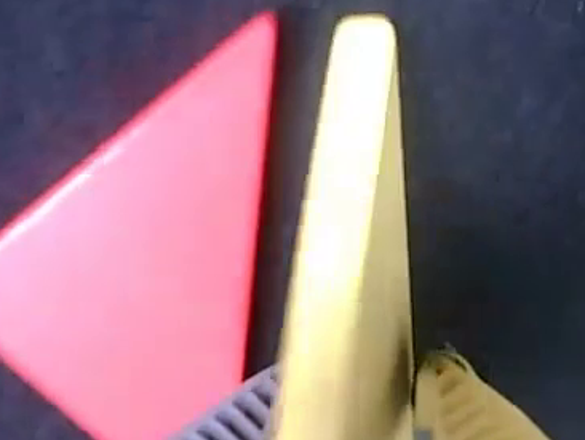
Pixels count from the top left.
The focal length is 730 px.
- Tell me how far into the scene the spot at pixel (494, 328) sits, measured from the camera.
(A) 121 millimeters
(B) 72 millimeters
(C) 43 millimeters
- A
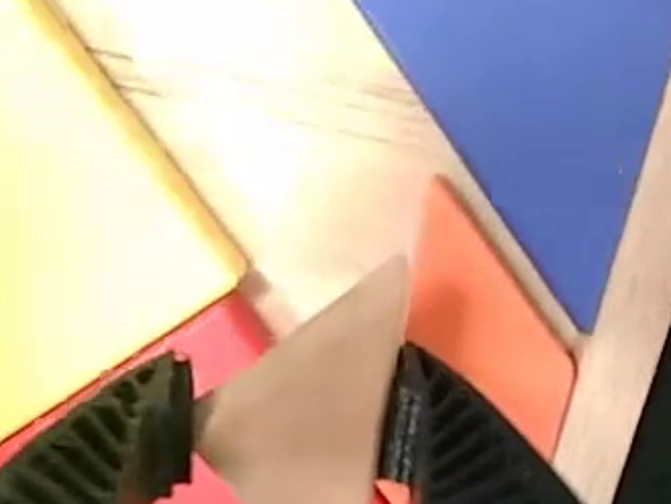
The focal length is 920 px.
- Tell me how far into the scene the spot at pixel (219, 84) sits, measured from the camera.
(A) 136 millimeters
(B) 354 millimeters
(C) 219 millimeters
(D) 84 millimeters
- A
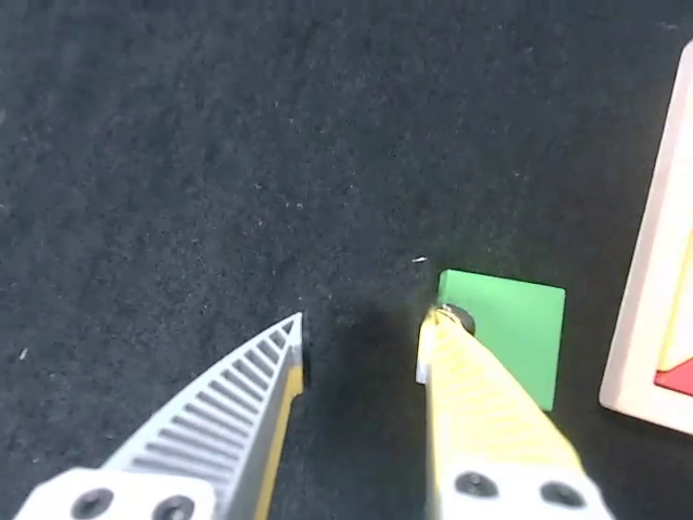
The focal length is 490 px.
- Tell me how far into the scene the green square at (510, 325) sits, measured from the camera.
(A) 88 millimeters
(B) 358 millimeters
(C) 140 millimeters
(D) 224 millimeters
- C
